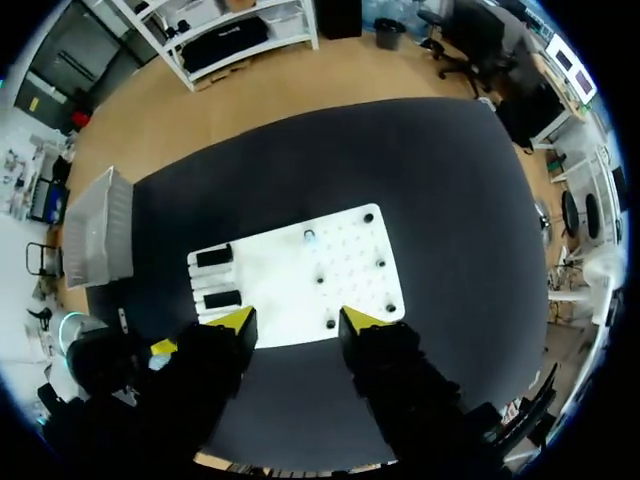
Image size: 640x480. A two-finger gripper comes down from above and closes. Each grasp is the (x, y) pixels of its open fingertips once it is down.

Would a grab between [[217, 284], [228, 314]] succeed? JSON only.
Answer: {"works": true}

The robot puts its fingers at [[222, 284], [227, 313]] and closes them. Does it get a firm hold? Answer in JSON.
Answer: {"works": true}

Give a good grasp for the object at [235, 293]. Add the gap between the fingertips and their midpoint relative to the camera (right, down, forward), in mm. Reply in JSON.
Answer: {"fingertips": [[223, 284], [228, 313]], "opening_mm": 42, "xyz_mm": [-114, 93, 275]}

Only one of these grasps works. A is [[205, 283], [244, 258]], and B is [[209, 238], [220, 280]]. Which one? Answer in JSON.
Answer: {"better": "B", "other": "slips"}

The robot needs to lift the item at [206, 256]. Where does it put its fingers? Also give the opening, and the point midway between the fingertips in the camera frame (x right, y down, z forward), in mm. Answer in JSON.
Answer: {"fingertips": [[215, 243], [222, 272]], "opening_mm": 43, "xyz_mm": [-126, 36, 287]}

